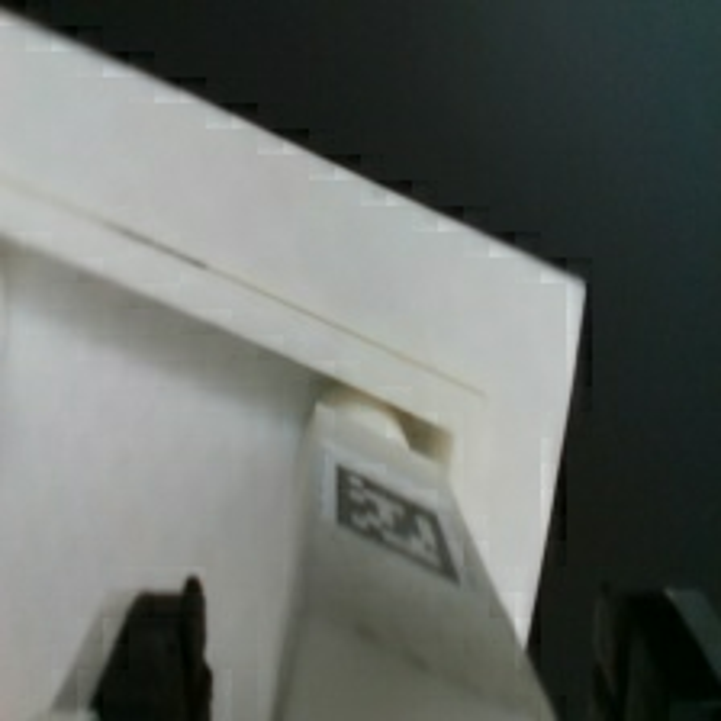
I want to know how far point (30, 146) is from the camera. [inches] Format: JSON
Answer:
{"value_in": 4.4}
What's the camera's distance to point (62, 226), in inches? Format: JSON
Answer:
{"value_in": 4.5}
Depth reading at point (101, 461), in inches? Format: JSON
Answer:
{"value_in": 5.6}
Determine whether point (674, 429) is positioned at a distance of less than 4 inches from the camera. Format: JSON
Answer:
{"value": false}
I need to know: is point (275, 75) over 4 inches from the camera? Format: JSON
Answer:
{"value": true}
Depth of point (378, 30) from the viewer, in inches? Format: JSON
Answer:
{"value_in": 5.6}
